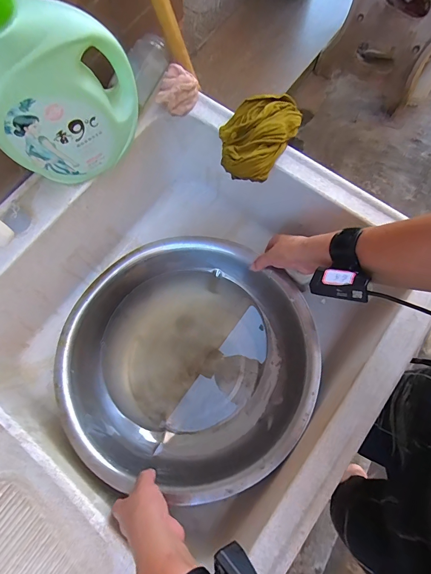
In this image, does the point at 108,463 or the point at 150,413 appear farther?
the point at 150,413

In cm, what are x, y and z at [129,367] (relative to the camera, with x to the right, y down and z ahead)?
(-16.3, 15.3, 63.2)

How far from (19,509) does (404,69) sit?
5.685 feet

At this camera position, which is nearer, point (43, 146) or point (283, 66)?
point (43, 146)

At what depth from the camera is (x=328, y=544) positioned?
104.5cm

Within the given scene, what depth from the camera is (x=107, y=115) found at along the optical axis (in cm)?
44.3

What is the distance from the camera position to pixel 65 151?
44.6cm

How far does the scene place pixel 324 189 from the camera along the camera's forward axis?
512 millimetres

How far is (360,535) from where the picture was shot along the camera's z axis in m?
0.57

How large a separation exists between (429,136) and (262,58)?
80.2 cm

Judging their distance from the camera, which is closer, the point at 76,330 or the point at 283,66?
the point at 76,330

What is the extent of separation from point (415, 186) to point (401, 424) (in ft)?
3.85

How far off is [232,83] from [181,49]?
3.465 ft

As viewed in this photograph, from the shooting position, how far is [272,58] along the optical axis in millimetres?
1499

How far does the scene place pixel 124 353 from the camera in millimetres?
638

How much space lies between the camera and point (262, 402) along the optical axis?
584 mm

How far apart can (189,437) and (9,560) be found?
29.1cm

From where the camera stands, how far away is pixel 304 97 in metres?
1.42

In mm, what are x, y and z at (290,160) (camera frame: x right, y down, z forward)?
(118, -199, 526)

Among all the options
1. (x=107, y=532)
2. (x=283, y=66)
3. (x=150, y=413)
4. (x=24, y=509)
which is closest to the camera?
(x=107, y=532)

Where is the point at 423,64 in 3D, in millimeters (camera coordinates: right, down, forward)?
(784, -840, 1258)

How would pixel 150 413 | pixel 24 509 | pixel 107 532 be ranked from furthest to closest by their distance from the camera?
pixel 150 413
pixel 24 509
pixel 107 532

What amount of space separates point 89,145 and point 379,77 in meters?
1.43
